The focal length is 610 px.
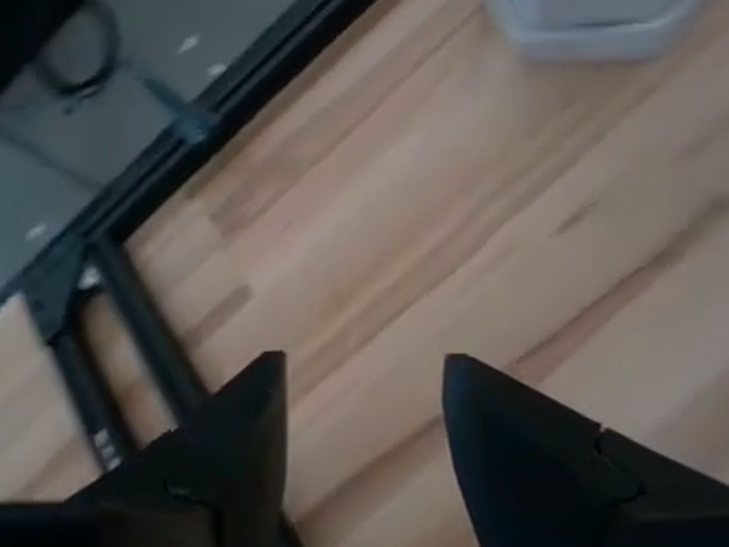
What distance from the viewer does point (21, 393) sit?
379 mm

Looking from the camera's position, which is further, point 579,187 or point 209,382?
point 209,382

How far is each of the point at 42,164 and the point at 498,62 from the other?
1.803 meters

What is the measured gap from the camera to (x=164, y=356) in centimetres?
34.8

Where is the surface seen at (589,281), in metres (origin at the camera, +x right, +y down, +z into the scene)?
(0.104, 0.004, 0.294)

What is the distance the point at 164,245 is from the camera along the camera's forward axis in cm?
39.3

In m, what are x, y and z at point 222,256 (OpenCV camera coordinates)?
(-0.089, -0.010, 0.373)

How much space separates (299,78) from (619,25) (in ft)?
0.629

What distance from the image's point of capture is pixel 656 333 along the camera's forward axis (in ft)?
0.908

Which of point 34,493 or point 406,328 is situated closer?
point 406,328

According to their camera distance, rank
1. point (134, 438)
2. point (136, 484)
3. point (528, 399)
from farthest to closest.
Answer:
1. point (134, 438)
2. point (528, 399)
3. point (136, 484)

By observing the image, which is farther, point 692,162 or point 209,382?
point 209,382

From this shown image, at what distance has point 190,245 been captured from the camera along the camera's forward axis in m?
0.386

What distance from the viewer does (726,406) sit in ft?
0.848

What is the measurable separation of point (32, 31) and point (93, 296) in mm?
1975

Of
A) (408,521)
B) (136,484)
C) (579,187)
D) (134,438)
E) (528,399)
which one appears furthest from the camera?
(134,438)

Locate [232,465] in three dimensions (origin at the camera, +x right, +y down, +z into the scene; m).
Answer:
(-0.014, 0.021, 0.065)

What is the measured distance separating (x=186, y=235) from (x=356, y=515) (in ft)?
0.673

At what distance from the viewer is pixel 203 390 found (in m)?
0.340

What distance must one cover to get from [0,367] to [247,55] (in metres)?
0.272

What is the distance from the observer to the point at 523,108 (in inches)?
13.34

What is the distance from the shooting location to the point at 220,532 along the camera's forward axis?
0.193 ft

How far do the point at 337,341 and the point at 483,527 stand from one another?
23.9cm
